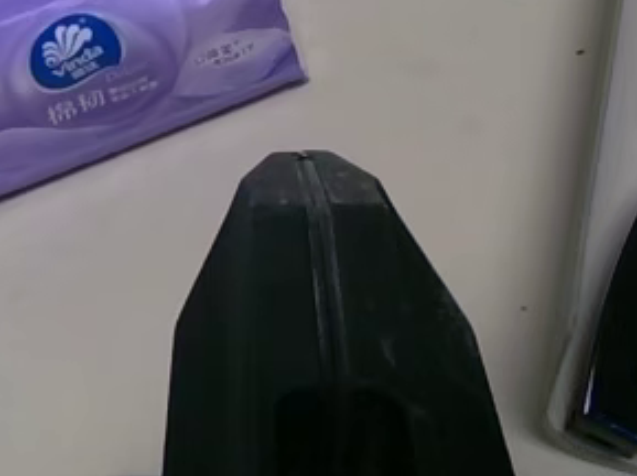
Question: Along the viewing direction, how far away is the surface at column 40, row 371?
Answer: The depth is 22.1 cm.

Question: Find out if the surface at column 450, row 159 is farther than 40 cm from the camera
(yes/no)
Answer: No

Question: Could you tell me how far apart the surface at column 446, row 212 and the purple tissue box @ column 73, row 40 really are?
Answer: My estimate is 10.5 cm.

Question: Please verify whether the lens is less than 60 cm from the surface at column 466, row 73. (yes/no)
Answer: Yes

